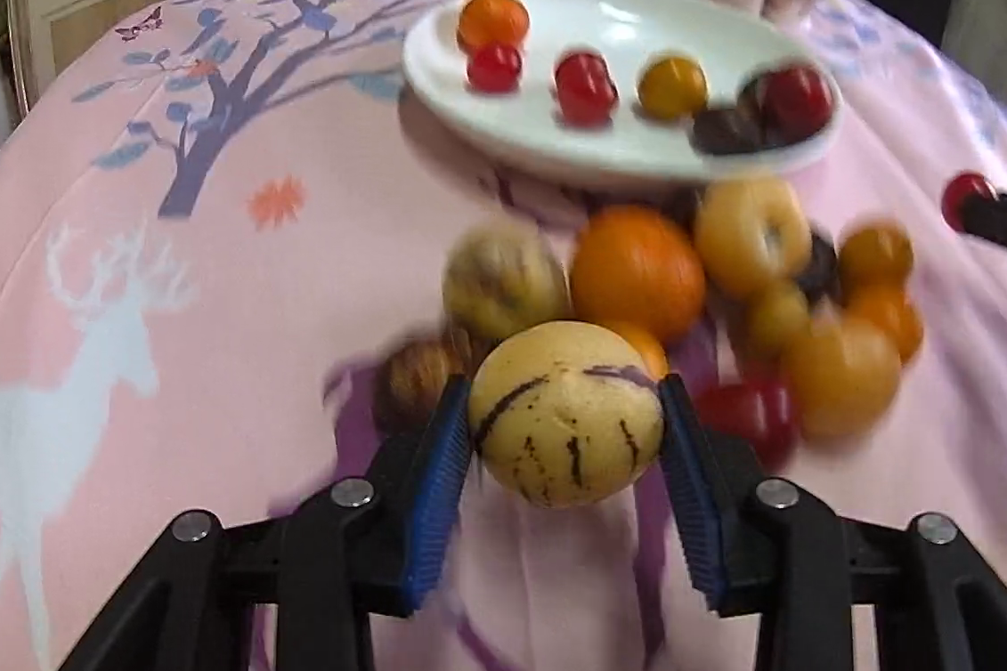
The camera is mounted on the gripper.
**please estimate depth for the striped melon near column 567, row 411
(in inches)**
3.9 in.

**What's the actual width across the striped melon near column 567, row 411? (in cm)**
3.6 cm.

